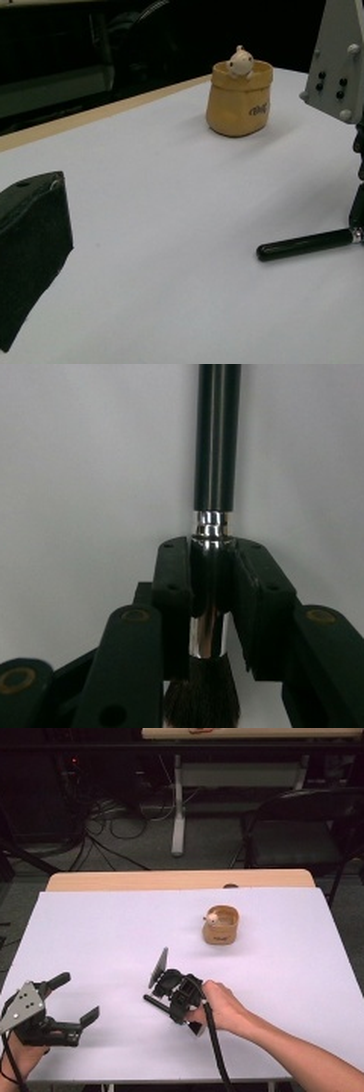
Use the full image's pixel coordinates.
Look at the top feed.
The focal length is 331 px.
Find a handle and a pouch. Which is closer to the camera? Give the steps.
Handle: pixel (304, 246), depth: about 24.4 cm
Pouch: pixel (240, 97), depth: about 39.0 cm
Comparison: 24.4 < 39.0
Answer: handle
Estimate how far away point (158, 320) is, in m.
0.203
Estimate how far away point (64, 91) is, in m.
1.598
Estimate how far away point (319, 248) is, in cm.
24.7
